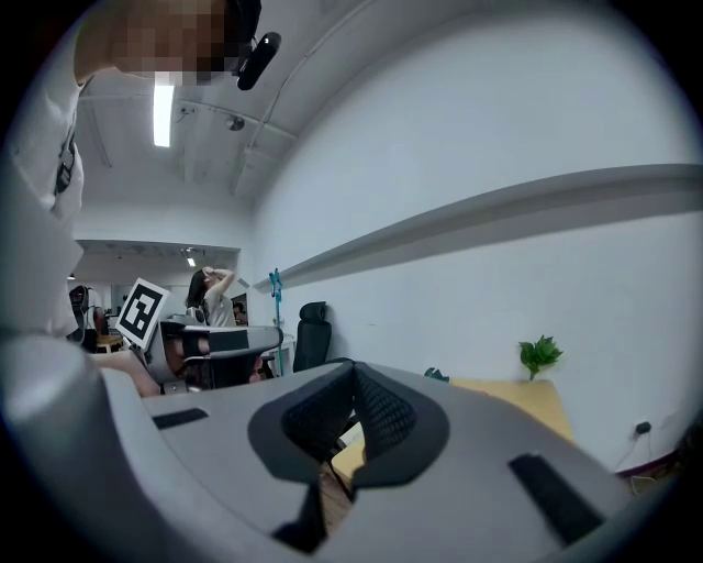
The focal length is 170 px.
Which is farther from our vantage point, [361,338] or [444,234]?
[361,338]

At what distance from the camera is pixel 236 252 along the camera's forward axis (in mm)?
2839

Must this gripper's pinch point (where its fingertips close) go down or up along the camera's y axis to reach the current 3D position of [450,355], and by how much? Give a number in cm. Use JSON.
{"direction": "down", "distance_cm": 31.0}

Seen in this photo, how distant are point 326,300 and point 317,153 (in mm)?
1350

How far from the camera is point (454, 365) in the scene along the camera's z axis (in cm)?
67.6

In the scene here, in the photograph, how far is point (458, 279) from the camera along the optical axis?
0.692 metres

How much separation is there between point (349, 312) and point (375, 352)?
0.327m

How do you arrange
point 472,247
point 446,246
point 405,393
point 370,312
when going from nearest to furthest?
1. point 405,393
2. point 472,247
3. point 446,246
4. point 370,312

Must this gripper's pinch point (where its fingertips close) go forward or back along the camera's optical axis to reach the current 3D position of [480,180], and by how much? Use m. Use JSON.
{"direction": "forward", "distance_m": 0.374}

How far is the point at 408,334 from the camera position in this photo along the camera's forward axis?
2.818 ft

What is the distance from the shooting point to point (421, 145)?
0.643m

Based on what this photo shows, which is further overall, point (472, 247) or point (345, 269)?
point (345, 269)

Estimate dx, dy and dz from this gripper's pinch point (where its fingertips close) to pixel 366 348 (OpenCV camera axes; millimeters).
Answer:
(96, 398, 951)

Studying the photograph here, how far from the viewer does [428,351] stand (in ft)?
2.533

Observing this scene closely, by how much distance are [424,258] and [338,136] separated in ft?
3.920

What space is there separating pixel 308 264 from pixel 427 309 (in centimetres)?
105.1

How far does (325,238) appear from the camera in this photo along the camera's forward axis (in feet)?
3.700

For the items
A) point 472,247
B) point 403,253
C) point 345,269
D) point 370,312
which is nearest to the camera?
point 472,247

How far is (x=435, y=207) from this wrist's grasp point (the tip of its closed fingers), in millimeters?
711

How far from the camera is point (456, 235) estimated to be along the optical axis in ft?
2.293

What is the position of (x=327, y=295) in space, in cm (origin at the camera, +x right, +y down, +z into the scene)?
(-20.7, 12.2, 135.2)

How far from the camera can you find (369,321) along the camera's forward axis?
1.045m

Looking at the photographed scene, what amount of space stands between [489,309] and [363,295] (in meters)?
0.722

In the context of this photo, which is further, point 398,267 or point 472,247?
point 398,267

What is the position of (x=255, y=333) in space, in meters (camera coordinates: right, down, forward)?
(-0.105, 0.057, 0.159)

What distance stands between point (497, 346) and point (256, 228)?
128.96 inches

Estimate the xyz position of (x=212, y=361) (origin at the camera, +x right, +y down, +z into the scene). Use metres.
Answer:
(-0.146, 0.084, 0.132)
